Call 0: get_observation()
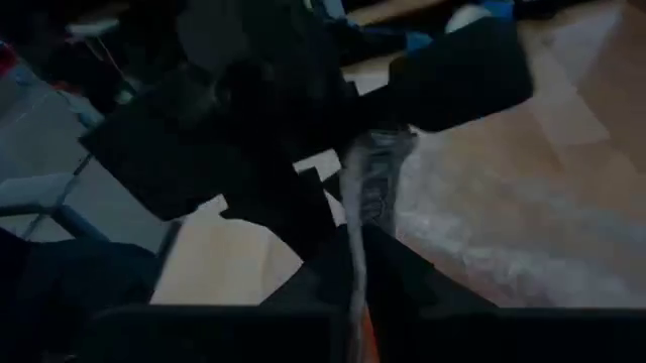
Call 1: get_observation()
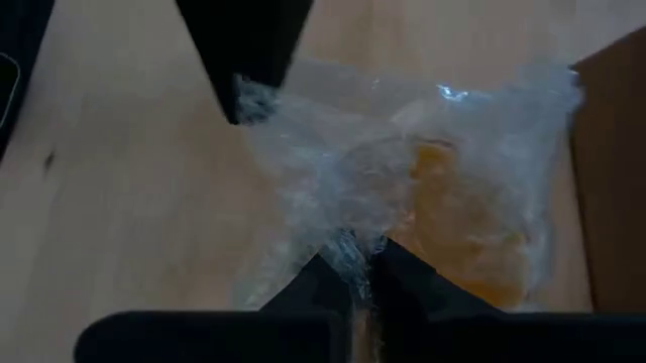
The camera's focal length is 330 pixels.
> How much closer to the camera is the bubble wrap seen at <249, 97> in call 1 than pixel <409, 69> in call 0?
21 millimetres
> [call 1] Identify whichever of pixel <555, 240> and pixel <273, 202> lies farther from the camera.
pixel <555, 240>
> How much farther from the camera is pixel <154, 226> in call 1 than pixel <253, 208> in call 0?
34 millimetres
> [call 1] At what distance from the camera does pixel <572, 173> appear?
251 millimetres
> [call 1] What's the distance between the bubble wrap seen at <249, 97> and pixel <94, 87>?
171 millimetres
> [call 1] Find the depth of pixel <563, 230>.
241 millimetres
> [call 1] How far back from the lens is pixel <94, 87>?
200 millimetres
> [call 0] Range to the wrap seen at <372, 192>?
133 millimetres
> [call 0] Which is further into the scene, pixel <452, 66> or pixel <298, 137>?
pixel <298, 137>
